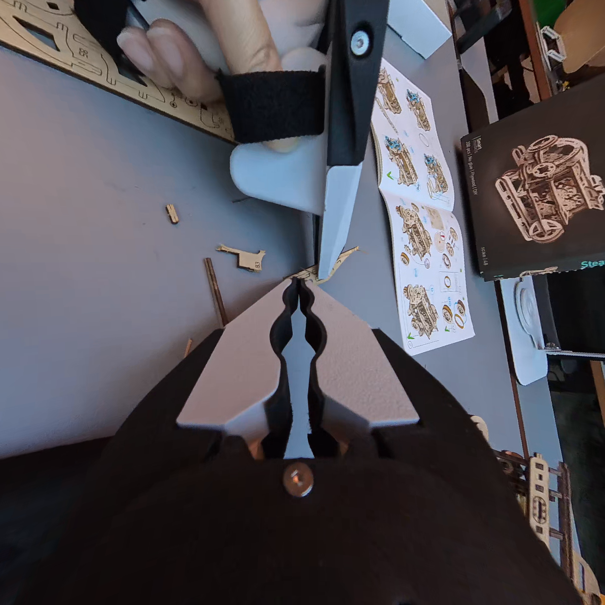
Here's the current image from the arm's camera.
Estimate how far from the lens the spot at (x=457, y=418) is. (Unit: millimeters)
Approx. 65 millimeters
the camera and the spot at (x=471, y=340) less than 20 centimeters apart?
No
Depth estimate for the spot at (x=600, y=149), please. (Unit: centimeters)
Approx. 25.8 centimeters
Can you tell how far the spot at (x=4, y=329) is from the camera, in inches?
Approx. 3.4 inches
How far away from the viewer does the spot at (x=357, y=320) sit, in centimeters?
Approx. 10.1 centimeters
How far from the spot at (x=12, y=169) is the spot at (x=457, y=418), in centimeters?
Approx. 16.8 centimeters
